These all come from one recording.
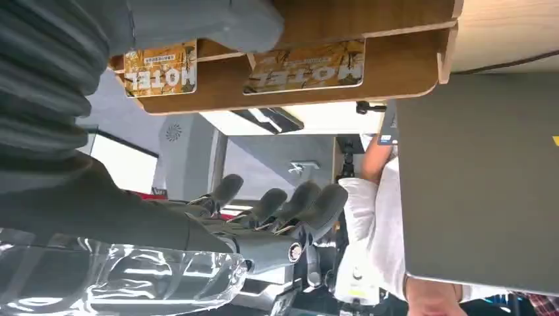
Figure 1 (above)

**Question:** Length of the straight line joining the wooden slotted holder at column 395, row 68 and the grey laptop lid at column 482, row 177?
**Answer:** It comes to 17.7 centimetres.

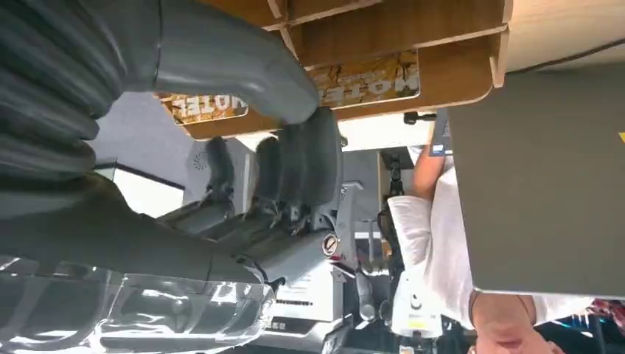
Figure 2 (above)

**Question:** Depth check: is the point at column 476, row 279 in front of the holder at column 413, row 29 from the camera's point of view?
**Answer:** nope

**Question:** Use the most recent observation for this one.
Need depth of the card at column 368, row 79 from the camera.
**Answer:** 15.1 centimetres.

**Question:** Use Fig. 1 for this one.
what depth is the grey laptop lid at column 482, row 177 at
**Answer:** The camera is 26.4 centimetres from the grey laptop lid at column 482, row 177.

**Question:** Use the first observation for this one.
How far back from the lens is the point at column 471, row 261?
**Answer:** I'd say 22.7 centimetres.

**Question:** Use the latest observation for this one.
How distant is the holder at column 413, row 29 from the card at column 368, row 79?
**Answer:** 3.4 centimetres or so.

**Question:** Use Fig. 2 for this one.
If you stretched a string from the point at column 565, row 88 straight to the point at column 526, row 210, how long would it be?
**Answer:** Best guess: 15.3 centimetres.

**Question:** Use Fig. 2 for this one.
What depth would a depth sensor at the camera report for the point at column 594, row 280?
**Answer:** Its depth is about 22.8 centimetres.

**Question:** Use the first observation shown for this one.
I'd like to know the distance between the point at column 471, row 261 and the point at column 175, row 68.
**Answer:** It's about 26.2 centimetres.

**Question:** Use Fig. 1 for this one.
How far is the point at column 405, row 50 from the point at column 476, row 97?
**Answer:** Approximately 21.4 centimetres.

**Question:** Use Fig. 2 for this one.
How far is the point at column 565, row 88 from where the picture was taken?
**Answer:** Close to 32.4 centimetres.

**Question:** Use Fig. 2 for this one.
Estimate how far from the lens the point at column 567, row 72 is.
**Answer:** Depth: 33.3 centimetres.

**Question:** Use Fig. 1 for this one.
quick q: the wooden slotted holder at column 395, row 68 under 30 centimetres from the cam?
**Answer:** yep

